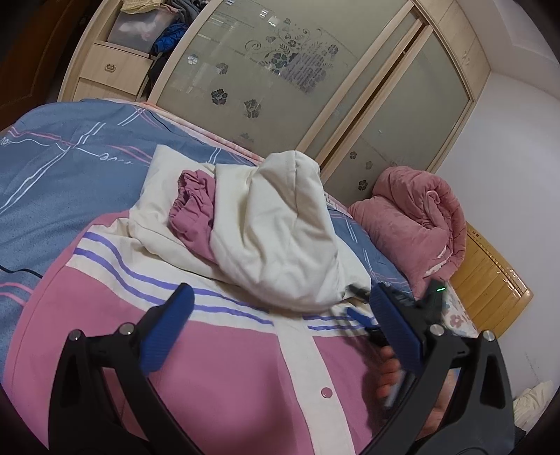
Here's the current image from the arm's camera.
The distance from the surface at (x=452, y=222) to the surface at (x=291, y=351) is 108 cm.
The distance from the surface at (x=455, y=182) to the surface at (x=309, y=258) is 154 cm.
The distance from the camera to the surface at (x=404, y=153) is 118 cm.
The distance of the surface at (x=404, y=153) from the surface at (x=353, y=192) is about 45 cm.
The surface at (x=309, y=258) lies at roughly 25 cm from the camera.
